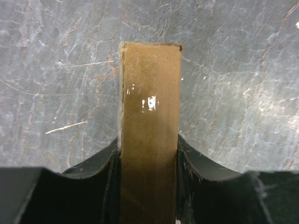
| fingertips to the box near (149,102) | 6 centimeters |
